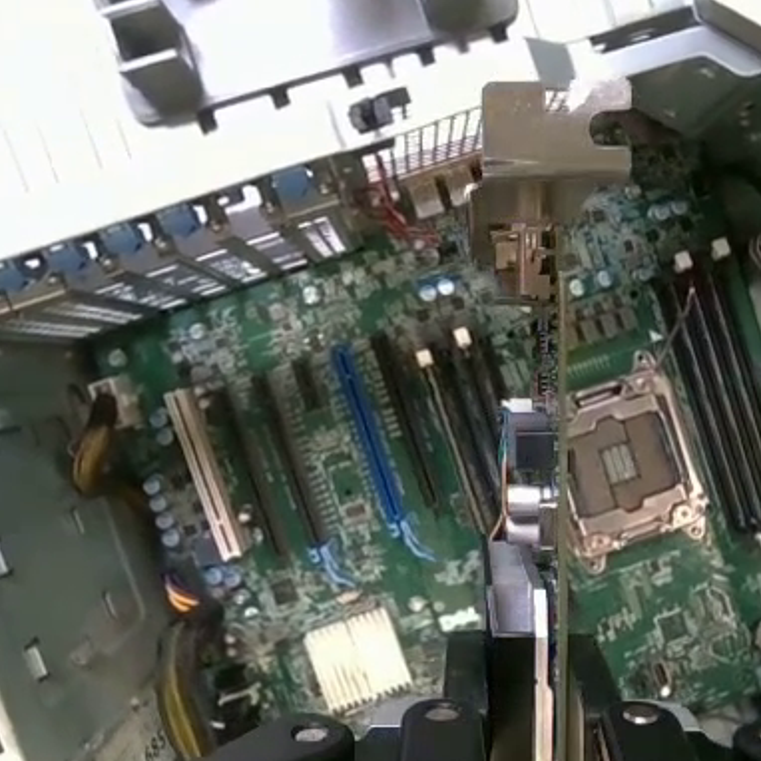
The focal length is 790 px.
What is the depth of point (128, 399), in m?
0.376
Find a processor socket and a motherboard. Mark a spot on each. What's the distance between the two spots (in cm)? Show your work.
Processor socket: at (636, 491), depth ≈ 40.1 cm
Motherboard: at (309, 421), depth ≈ 39.1 cm
Offset in the image plane ≈ 16.8 cm
Depth offset = 40.1 - 39.1 = 1.0 cm
Distance = √(offset in the image plane² + depth offset²) = √(16.8² + 1.0²) = 16.8 cm
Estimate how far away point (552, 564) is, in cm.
15.9
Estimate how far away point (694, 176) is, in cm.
39.6
